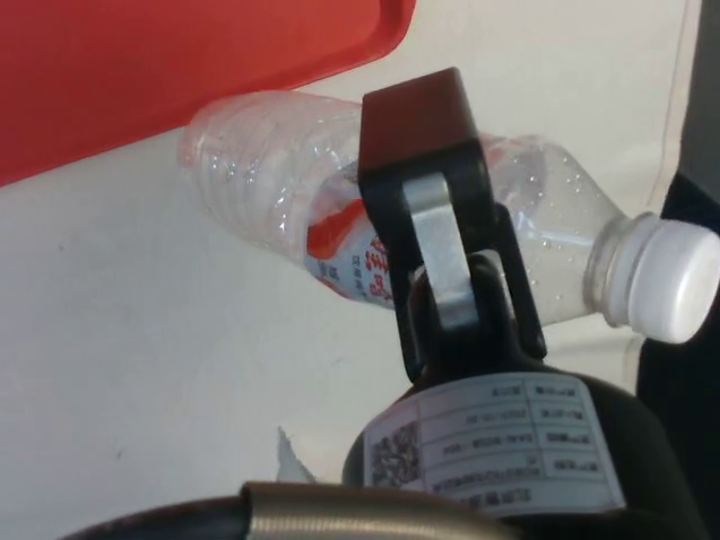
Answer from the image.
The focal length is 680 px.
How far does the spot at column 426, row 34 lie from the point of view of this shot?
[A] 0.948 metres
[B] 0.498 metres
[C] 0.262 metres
B
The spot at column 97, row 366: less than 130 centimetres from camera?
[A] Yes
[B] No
A
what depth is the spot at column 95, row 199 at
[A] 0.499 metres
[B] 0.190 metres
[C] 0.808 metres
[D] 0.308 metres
A
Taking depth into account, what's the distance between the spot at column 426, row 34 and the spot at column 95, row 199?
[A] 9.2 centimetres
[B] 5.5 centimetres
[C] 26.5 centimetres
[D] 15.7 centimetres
C
